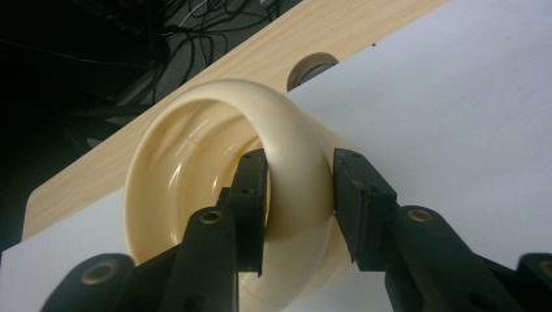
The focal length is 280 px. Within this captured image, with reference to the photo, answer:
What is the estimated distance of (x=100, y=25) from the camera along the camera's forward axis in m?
1.211

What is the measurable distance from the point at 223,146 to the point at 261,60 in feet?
0.467

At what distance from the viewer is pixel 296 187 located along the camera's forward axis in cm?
9.0

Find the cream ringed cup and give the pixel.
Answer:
(215, 195)

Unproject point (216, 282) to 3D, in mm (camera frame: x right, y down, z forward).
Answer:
(-10, 22, 48)

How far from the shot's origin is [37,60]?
109.3cm

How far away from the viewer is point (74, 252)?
335mm

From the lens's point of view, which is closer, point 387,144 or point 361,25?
point 387,144

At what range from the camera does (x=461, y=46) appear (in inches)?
6.44

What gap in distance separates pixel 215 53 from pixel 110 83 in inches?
22.36

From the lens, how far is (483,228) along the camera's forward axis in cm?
14.0

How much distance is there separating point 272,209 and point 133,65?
4.955ft

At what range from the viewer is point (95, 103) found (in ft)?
4.592

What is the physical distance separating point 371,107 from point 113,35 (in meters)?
1.429

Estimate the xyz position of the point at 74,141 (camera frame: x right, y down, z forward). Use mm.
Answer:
(-921, -66, 1288)

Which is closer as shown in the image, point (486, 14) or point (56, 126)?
point (486, 14)

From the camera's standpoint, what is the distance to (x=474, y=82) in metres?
0.156

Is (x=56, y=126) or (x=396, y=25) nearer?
(x=396, y=25)
